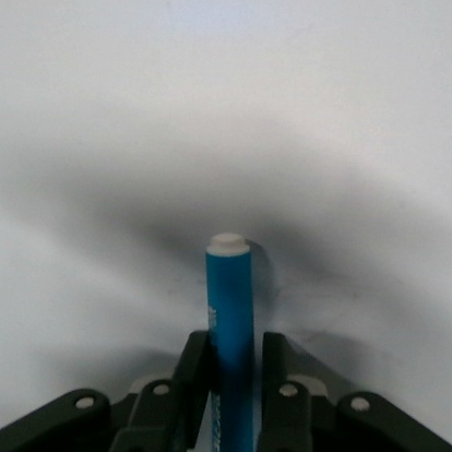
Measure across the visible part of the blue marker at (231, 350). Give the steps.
Real size ≈ 1.3 cm
Opposite edges: (215, 351), (253, 349)
Apparent size = √((253 - 215)² + (351 - 349)²) = 38 px
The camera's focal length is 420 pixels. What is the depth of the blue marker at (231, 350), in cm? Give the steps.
Depth = focal length · real size / apparent size = 420 · 1.3 / 38 = 14.4 cm
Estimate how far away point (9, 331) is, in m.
0.161
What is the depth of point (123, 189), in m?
0.154
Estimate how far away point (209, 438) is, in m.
0.164
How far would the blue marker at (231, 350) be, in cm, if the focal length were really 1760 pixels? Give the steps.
Depth = focal length · real size / apparent size = 1760 · 1.3 / 38 = 60.2 cm
